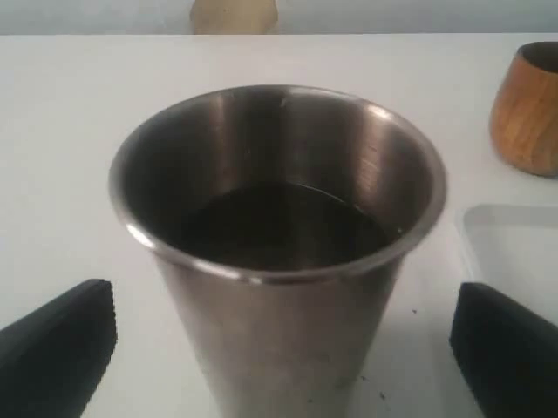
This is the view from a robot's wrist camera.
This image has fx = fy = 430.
the tapered brushed-steel tumbler at (279, 245) lateral offset from the fingertips - 0.1 cm left
remaining stroke from the jaw tips to the tapered brushed-steel tumbler at (279, 245) - 5.2 cm
